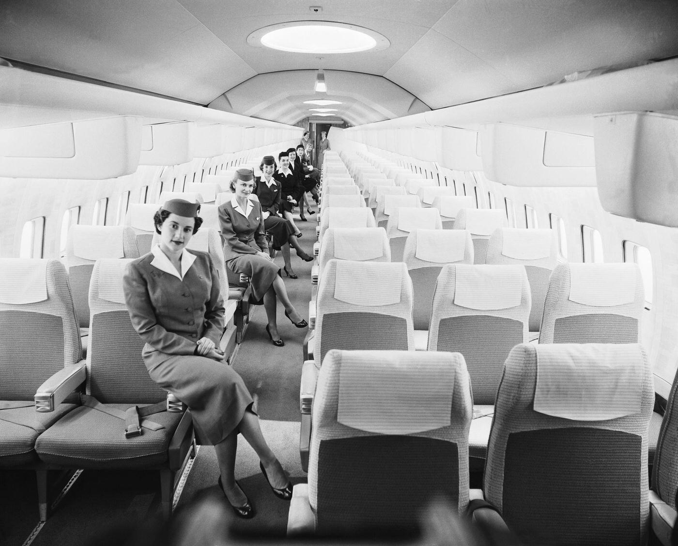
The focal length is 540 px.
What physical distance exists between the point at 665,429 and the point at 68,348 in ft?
10.7

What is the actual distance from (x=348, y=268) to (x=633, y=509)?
1.98 m

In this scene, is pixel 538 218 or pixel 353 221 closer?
pixel 353 221

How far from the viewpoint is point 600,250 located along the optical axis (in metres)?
5.55

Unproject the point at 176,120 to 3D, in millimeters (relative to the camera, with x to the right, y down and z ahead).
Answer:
(-1698, -1590, 5660)

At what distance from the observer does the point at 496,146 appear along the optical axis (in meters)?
4.41

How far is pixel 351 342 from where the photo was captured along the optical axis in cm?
352

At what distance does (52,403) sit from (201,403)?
0.80 m

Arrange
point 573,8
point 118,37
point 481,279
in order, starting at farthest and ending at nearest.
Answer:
point 481,279
point 118,37
point 573,8

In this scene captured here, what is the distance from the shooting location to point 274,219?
8336 millimetres

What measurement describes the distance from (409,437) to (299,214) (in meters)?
14.4

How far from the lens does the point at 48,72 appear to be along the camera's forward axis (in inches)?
99.2

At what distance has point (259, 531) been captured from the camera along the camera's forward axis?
2.69 feet

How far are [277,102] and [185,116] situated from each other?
16.5ft

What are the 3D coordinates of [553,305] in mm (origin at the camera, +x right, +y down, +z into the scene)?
(1372, 210, 3469)

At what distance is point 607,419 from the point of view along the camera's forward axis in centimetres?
196

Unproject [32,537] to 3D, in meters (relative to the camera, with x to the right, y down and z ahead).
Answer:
(-1.64, 1.42, 2.91)

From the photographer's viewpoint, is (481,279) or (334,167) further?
(334,167)

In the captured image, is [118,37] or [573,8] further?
[118,37]

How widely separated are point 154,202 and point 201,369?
794 cm

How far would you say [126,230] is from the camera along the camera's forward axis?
4660 millimetres

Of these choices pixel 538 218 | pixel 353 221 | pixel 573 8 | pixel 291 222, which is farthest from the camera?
pixel 291 222

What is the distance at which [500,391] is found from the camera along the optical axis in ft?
6.46
